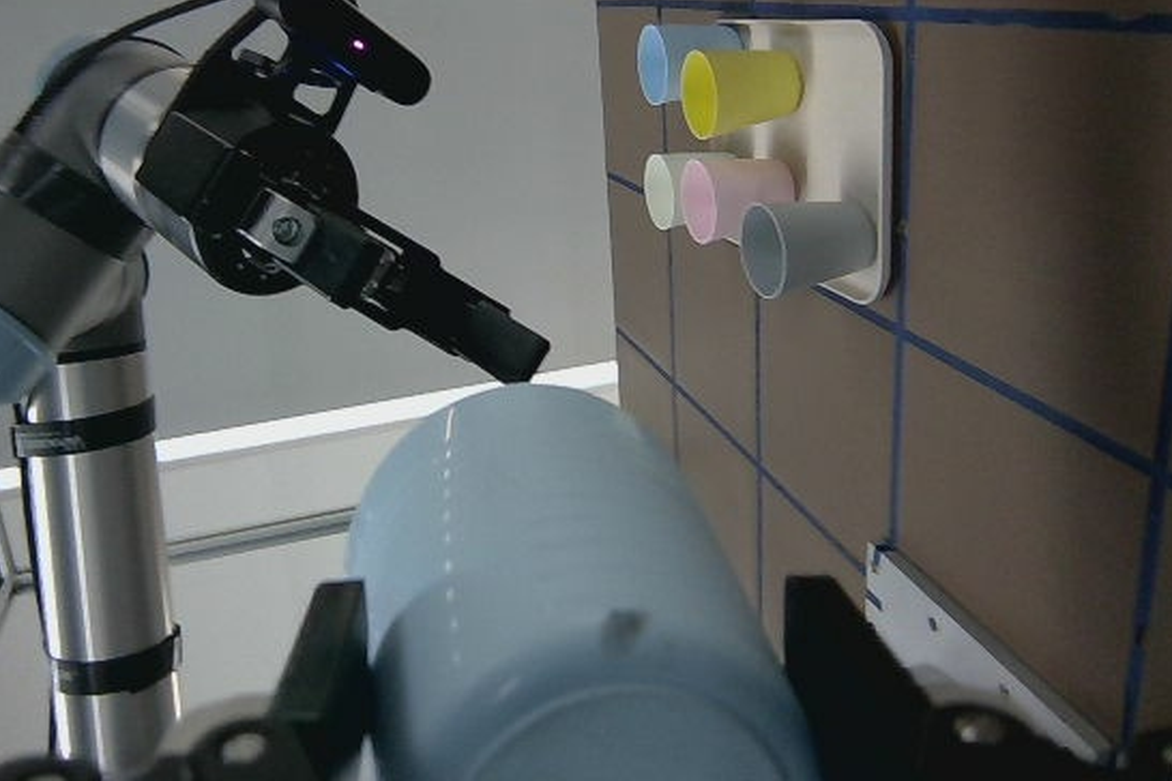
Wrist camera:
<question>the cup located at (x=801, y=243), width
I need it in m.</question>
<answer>Best guess: 0.064 metres.</answer>
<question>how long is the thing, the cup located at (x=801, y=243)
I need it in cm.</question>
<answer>Roughly 10.5 centimetres.</answer>
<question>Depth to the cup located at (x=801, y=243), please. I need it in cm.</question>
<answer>Somewhere near 75.2 centimetres.</answer>
